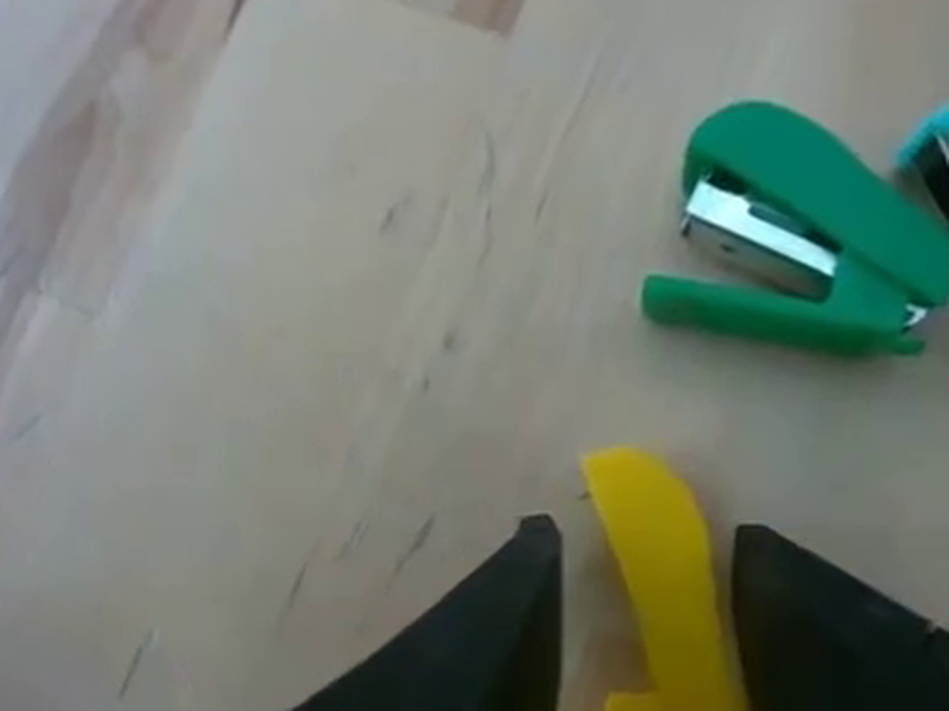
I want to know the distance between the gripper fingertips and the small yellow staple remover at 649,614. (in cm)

0.8 cm

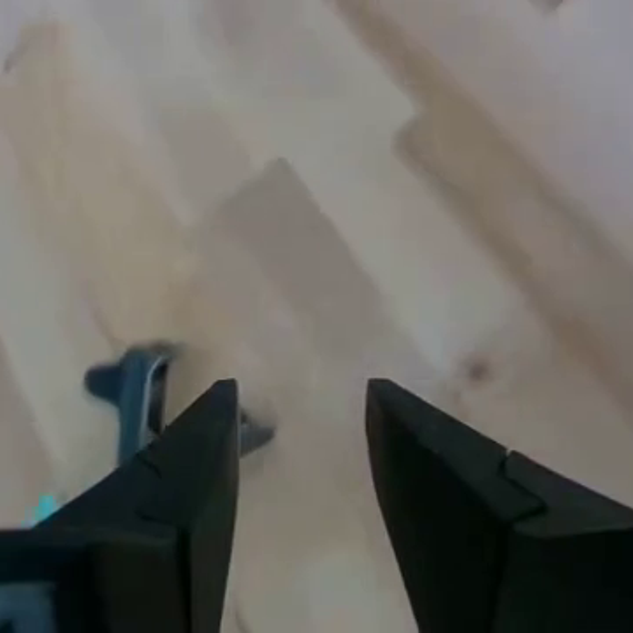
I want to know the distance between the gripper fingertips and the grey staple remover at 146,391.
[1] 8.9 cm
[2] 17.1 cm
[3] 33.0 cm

1

